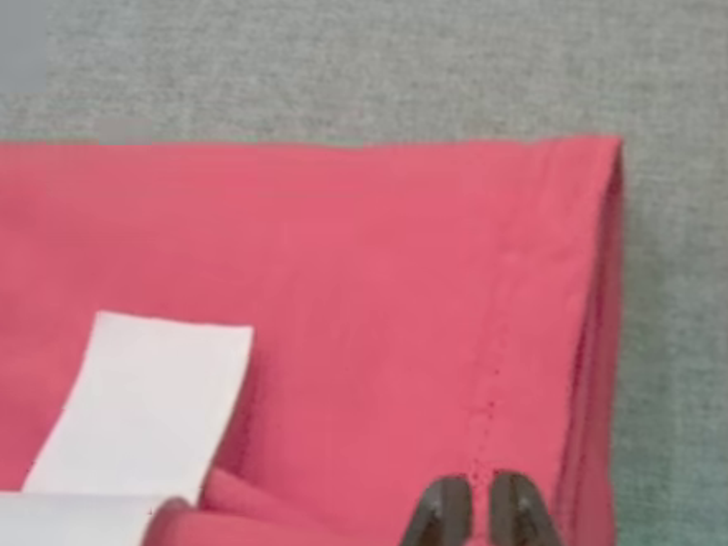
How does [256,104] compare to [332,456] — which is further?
[256,104]

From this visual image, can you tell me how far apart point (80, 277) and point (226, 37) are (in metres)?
0.09

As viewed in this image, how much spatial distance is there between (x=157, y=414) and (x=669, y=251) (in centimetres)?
10.1

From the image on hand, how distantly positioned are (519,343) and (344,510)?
0.04 metres

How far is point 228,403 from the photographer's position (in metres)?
0.12

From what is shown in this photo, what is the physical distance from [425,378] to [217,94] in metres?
0.11

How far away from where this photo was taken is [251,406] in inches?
5.13

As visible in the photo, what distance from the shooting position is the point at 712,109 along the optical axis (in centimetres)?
17.6

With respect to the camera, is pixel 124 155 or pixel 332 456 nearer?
pixel 332 456

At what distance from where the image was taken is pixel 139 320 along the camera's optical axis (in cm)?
13.9

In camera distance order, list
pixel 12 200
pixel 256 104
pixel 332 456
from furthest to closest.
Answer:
pixel 256 104 > pixel 12 200 > pixel 332 456

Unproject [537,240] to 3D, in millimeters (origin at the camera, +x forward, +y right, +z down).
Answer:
(134, 28, -5)

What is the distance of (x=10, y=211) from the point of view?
6.73 inches

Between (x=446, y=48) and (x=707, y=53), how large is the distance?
0.195 ft

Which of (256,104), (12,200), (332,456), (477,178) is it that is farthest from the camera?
(256,104)

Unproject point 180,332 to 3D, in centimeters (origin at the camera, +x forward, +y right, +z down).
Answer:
(13.6, -2.9, 1.0)

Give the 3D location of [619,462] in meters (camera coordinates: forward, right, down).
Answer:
(0.138, 0.045, 0.033)

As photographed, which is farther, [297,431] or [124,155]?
[124,155]

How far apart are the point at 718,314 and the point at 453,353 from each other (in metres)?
0.06

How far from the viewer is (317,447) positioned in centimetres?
12.3

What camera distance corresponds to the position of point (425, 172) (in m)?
0.15

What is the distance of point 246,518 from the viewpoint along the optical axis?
10.5 cm

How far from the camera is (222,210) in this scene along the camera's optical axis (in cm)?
15.9
